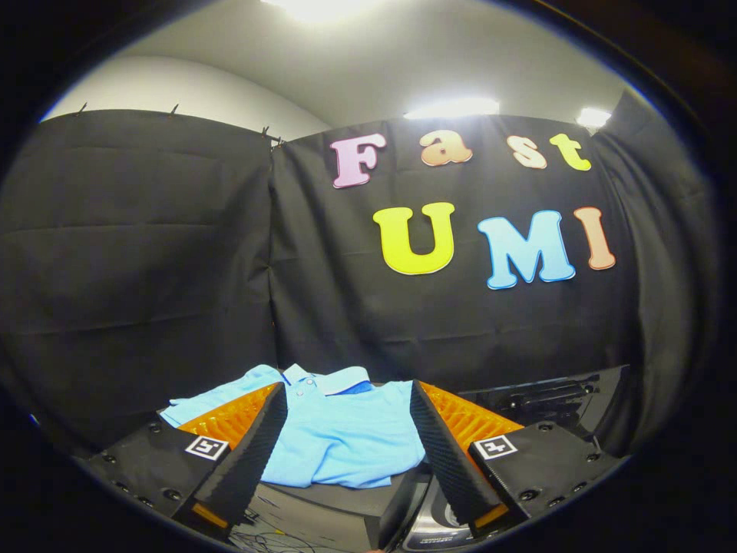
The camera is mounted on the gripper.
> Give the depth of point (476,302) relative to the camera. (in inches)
Depth: 33.9 in.
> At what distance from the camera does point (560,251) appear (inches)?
The camera is 29.7 in from point (560,251).
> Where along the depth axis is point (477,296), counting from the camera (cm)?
About 86.1 cm.
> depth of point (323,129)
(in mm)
That's 2042 mm.
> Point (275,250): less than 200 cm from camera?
Yes
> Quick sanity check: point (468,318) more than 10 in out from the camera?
Yes
